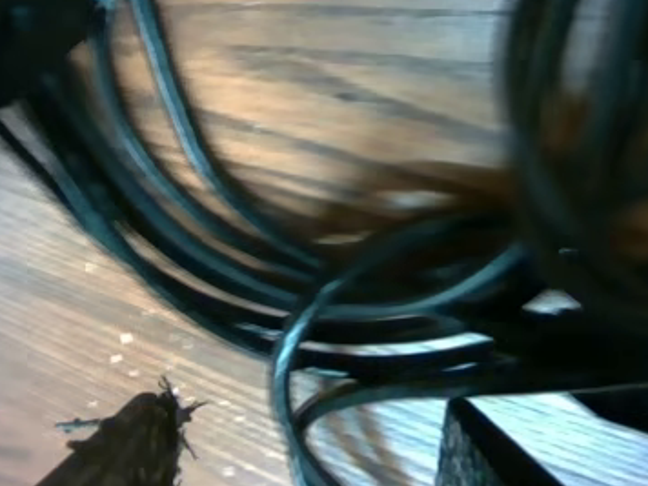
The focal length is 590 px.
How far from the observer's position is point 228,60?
11.2cm

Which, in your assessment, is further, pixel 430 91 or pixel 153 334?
pixel 153 334

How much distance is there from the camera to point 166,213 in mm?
137

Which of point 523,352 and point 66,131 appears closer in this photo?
point 523,352

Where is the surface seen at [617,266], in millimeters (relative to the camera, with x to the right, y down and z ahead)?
(48, 4, 97)

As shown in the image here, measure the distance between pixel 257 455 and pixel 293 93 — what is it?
0.336 feet

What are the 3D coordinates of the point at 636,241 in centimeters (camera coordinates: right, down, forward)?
(5.0, 0.0, 9.6)

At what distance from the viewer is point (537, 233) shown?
9.9cm

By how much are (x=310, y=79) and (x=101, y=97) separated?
0.053 metres

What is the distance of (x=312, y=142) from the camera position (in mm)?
113

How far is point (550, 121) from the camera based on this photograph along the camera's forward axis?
92 millimetres

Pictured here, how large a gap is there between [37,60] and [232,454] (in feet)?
0.378

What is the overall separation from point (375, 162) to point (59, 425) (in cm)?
15.9

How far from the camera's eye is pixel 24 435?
0.219 meters

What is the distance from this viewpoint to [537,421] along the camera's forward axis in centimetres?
12.0

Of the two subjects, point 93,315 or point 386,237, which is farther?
point 93,315

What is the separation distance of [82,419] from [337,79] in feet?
0.493

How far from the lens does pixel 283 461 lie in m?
0.160

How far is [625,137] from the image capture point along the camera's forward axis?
0.089 m

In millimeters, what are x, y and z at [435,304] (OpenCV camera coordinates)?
(21, 12, 114)

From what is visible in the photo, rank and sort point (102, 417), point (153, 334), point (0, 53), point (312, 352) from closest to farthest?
point (0, 53) → point (312, 352) → point (153, 334) → point (102, 417)

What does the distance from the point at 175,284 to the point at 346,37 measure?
0.253 feet

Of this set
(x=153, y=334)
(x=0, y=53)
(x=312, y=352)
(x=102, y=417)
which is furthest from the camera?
(x=102, y=417)
